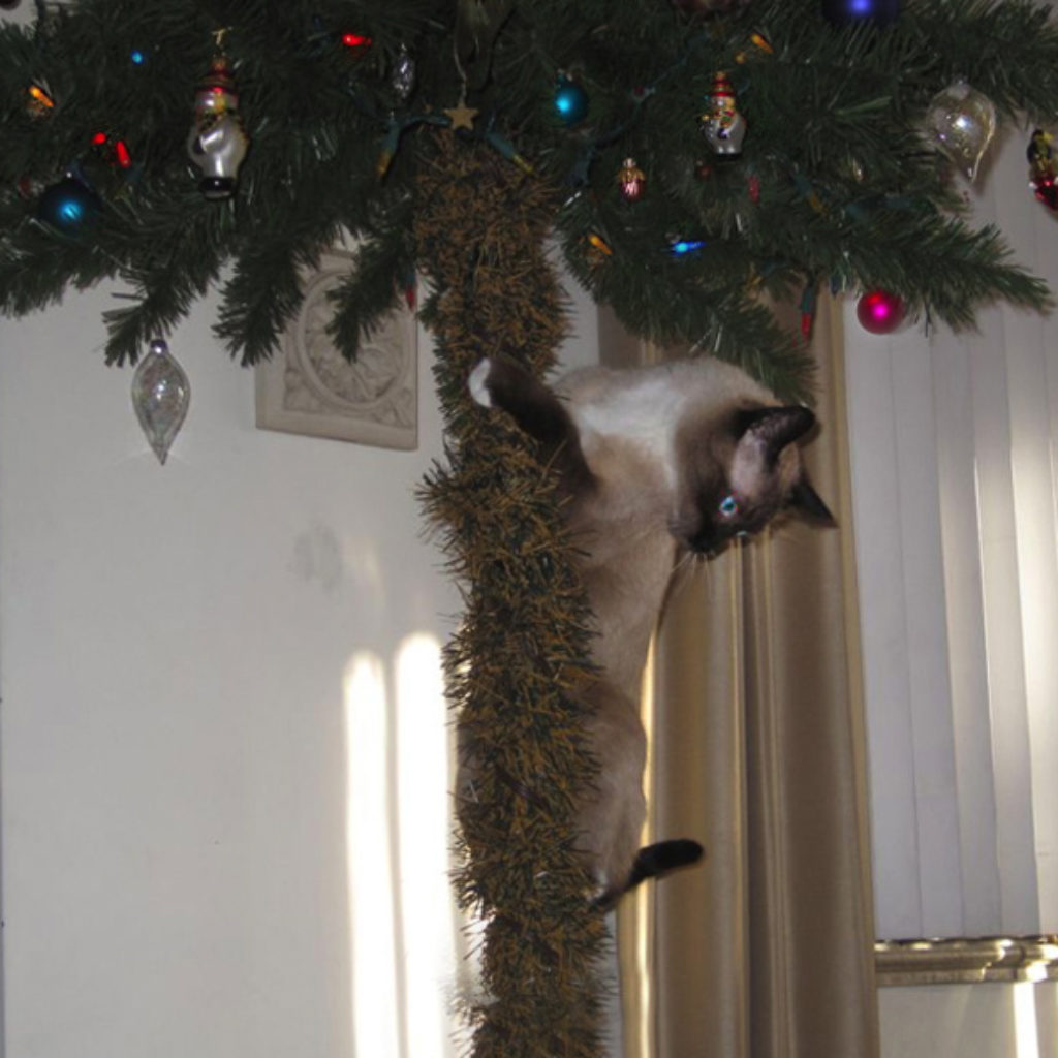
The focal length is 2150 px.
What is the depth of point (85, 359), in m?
2.574
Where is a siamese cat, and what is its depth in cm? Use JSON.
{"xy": [640, 531], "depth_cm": 182.2}
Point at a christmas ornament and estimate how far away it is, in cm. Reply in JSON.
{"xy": [217, 132], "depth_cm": 155.0}
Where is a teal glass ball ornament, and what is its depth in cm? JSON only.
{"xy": [69, 207], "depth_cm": 163.5}
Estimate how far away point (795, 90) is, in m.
1.573
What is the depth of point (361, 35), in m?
1.554
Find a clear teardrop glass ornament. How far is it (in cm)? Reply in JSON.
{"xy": [160, 397], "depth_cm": 208.5}
